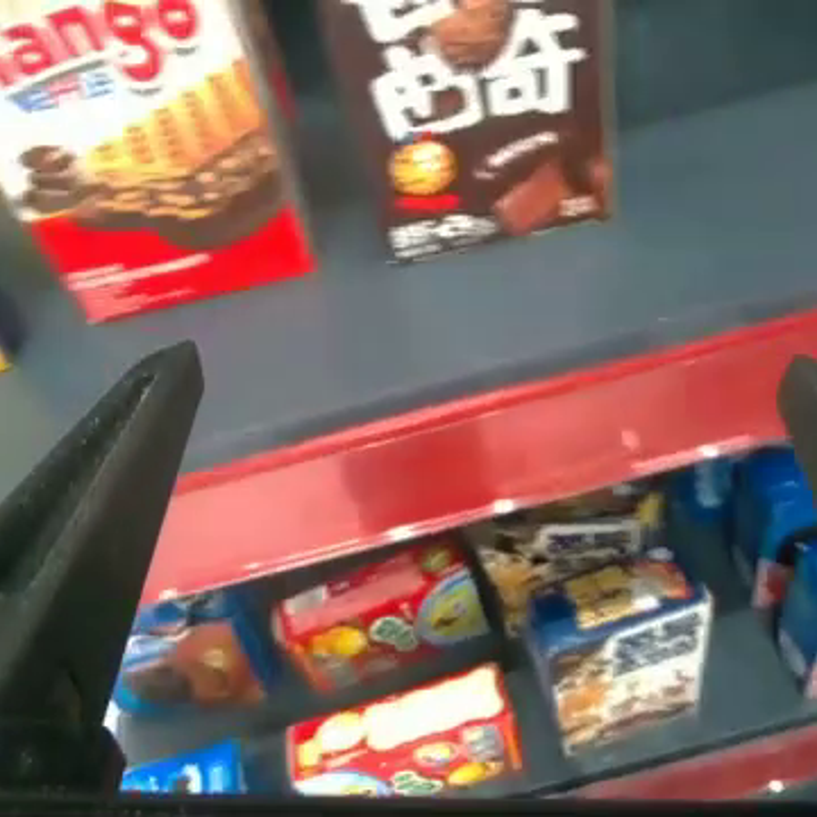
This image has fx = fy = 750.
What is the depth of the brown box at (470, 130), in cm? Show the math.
True size ≈ 9.1 cm
Edge pixels: (357, 130), (609, 130)
Size in the image = 609 - 357 = 252 px
Depth = focal length × true size / size in the image = 750 × 9.1 / 252 = 27.1 cm
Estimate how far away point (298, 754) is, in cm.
49.8
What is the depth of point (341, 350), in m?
0.268
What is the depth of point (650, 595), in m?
0.463
